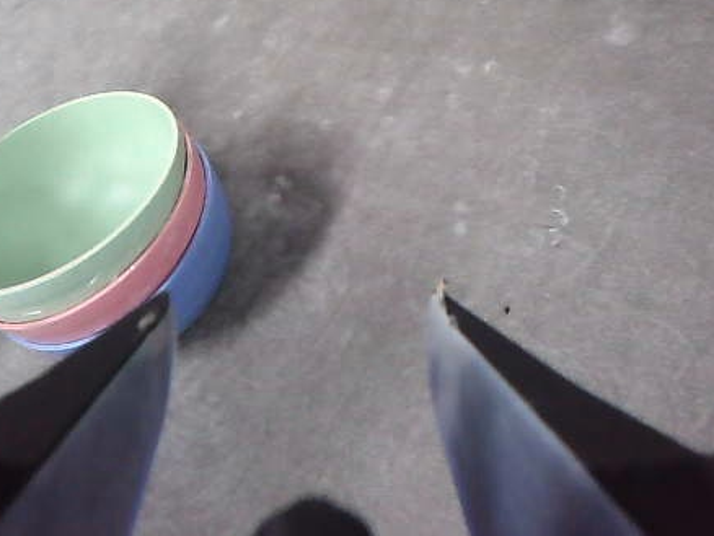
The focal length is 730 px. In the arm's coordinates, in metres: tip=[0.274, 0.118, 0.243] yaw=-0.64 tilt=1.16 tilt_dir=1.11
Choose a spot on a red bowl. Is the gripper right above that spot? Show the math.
Red bowl: pixel (150, 271)
Going straight down, the gripper lands: below the picture
Error right in the picture ≈ -0.138 m
Error up in the picture ≈ 0.139 m
Picture right, in the arm's axes = (cos(yaw), sin(yaw)) = (cos(-0.64), sin(-0.64)) = (0.802, -0.597)
Picture up, in the arm's axes = (-sin(yaw), cos(yaw)) = (0.597, 0.802)
Move = error right * picture right + error up * picture up = -0.138 * (0.802, -0.597) + 0.139 * (0.597, 0.802) = (-0.028, 0.194) m
Target = tip + move = (0.274, 0.118) + (-0.028, 0.194) = (0.246, 0.312) m
Distance to move = sqrt((-0.028)^2 + 0.194^2) = 0.196 m
Lined up (within 0.02 m)? 0.196 >= 0.02, so no
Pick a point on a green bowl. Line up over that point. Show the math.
Green bowl: pixel (52, 196)
Going straight down, the gripper lands: below the picture
Error right in the picture ≈ -0.239 m
Error up in the picture ≈ 0.239 m
Picture right, in the arm's axes = (cos(yaw), sin(yaw)) = (cos(-0.64), sin(-0.64)) = (0.802, -0.597)
Picture up, in the arm's axes = (-sin(yaw), cos(yaw)) = (0.597, 0.802)
Move = error right * picture right + error up * picture up = -0.239 * (0.802, -0.597) + 0.239 * (0.597, 0.802) = (-0.049, 0.334) m
Target = tip + move = (0.274, 0.118) + (-0.049, 0.334) = (0.225, 0.452) m
Distance to move = sqrt((-0.049)^2 + 0.334^2) = 0.338 m
Lined up before moving (within 0.02 m)? 0.338 >= 0.02, so no
